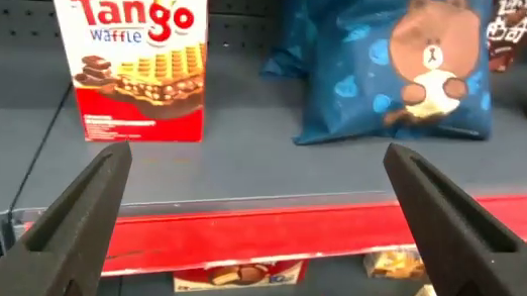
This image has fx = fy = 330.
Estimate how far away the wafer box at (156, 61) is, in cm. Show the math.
True size: about 9.7 cm
Edge pixels: (68, 61), (205, 61)
Apparent size = 205 - 68 = 137 px
Depth = focal length * true size / apparent size = 330 * 9.7 / 137 = 23.4 cm
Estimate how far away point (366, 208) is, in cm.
24.8
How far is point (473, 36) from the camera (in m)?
0.266
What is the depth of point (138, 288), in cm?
59.2
